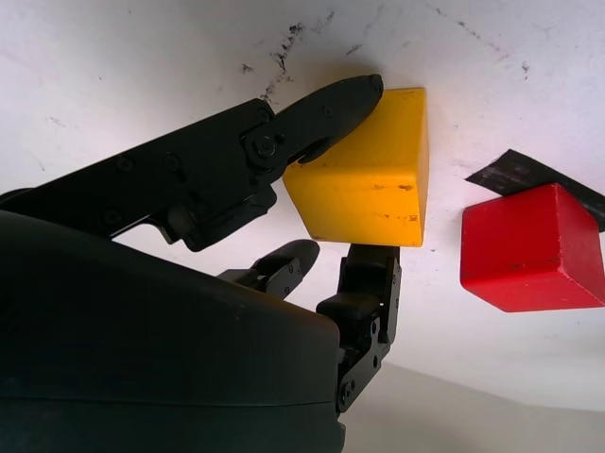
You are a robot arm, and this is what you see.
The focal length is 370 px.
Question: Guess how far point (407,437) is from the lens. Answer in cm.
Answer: 94.7

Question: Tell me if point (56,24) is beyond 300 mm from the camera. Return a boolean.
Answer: False

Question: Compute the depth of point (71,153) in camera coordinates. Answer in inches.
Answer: 10.4

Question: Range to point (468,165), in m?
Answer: 0.176

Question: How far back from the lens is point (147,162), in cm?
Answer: 7.7

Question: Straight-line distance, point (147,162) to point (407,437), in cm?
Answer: 107.0

